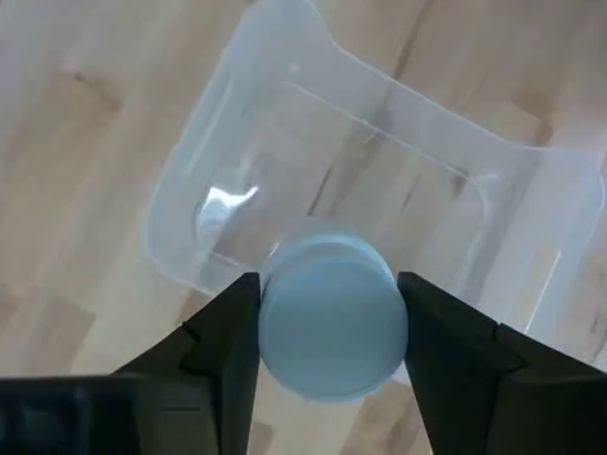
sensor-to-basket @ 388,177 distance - 0.274 m
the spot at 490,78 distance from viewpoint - 0.286 m
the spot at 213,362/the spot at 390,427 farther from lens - the spot at 390,427
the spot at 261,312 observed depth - 0.092 m
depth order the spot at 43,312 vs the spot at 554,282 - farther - the spot at 554,282
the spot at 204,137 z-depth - 0.257 m
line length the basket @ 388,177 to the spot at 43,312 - 0.230 m
